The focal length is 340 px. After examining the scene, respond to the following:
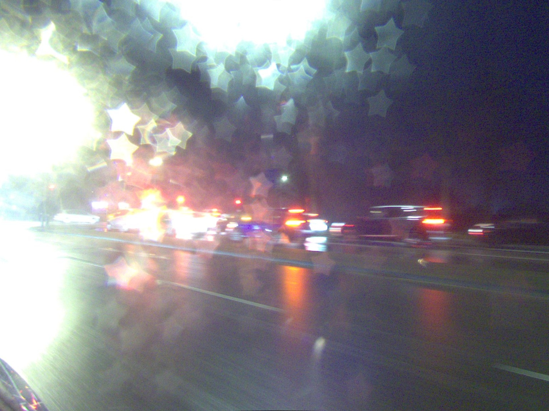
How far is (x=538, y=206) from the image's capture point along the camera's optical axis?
30.7m

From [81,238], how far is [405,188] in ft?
101

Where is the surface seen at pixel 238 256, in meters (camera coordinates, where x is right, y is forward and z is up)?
(-1.12, 10.79, -1.56)

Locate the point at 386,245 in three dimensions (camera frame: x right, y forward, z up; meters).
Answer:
(4.60, 13.98, -1.60)

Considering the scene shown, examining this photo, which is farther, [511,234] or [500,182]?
[500,182]

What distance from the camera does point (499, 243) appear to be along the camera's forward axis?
564 inches

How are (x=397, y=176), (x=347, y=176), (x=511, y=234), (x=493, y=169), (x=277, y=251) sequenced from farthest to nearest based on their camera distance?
1. (x=347, y=176)
2. (x=397, y=176)
3. (x=493, y=169)
4. (x=511, y=234)
5. (x=277, y=251)

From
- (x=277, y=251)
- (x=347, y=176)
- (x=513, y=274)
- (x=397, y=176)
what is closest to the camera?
(x=513, y=274)

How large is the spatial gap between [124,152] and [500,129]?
38.4 meters

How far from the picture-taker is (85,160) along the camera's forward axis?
2839 cm

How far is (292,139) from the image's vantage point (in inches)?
1238

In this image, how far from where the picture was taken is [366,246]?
13.6m

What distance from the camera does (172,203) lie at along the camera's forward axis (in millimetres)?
44785

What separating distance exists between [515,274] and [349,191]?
172 feet

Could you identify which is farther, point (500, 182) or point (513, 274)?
point (500, 182)

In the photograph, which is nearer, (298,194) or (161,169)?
(161,169)

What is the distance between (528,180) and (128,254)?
30.2 metres

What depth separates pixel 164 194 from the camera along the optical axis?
4216 cm

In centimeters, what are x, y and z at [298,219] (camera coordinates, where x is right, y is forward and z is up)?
(96, 1377, -53)

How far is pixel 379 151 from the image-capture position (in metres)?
37.3

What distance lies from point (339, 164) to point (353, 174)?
32017mm

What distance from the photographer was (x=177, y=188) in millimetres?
42724

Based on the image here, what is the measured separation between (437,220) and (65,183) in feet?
227
